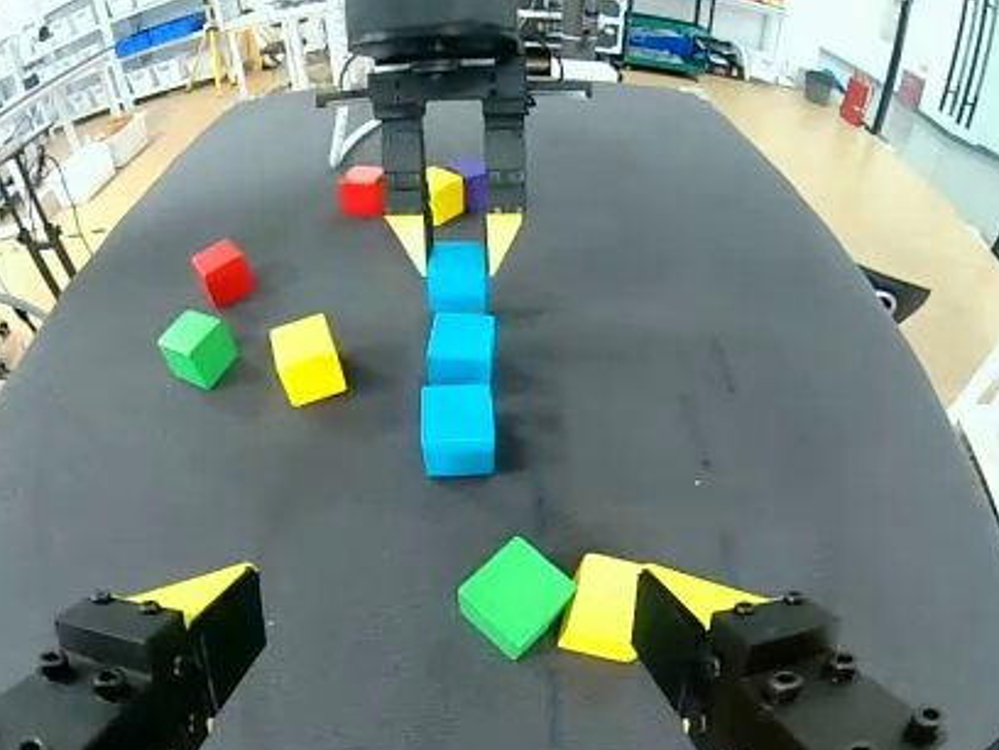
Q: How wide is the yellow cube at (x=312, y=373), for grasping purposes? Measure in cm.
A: 2.9 centimeters.
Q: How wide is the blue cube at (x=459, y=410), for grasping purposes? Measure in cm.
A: 2.9 centimeters.
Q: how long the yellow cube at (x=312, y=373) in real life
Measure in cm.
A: 4.1 centimeters.
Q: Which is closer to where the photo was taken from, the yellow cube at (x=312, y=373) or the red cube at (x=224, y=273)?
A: The yellow cube.
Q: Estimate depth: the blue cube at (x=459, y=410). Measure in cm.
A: 21.7 centimeters.
